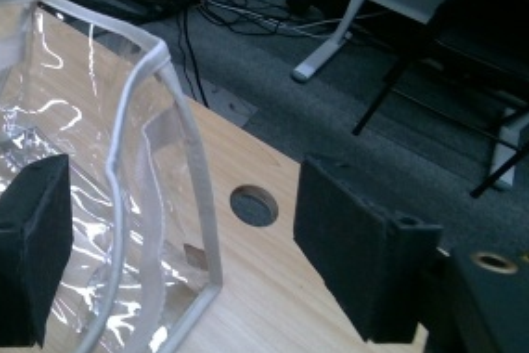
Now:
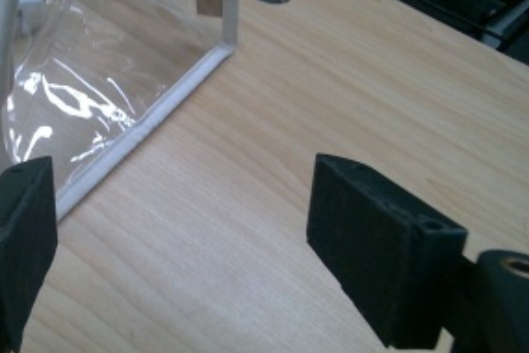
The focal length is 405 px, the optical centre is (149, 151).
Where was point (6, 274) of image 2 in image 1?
on the gripper
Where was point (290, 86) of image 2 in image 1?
[269, 325]
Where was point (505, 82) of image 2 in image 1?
hidden
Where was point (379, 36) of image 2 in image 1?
hidden
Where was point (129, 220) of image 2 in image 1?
out of view
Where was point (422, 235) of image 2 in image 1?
on the gripper
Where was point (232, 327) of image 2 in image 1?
out of view
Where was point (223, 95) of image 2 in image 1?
[208, 341]
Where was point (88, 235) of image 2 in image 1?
out of view
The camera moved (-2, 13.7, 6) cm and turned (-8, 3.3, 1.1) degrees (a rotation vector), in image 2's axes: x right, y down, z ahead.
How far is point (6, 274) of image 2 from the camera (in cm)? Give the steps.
In image 1: it moves with the camera, so can't triangulate
Depth by eye: about 6.7 cm
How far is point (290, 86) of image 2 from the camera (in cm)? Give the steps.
In image 1: (269, 325)
Lens distortion: small
Corrected for the turn = (269, 325) rotated by (8, -3.3, -1.1) degrees = (242, 257)
Parallax in y = 257 - 86 = 171 px
Pixels from centre = 257 - 151 = 106 px
Depth = (focal length * move down - pixels from centre * move ahead) / parallax = (405 * 13.7 - 106 * 6) / 171 = (5548.5 - 636) / 171 = 4912.5 / 171 = 28.7 cm
